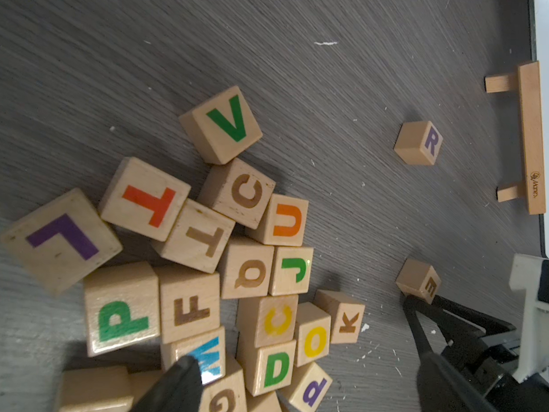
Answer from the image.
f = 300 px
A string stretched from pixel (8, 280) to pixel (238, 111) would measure 0.13 metres.
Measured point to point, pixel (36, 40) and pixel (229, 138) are 0.09 metres apart.
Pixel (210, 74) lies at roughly 0.18 metres from the camera.
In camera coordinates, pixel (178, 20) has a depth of 0.17 metres.
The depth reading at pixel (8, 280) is 0.15 metres.
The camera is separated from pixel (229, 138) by 0.16 metres.
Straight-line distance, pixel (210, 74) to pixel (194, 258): 0.10 metres.
